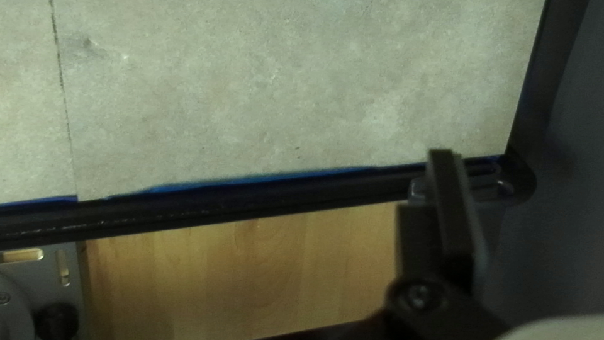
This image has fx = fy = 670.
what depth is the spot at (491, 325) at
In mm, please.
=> roughly 97 millimetres
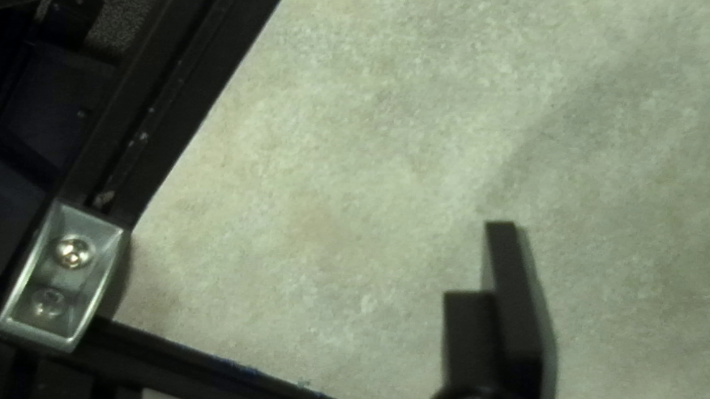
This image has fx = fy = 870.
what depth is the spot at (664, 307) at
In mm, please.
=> roughly 261 millimetres
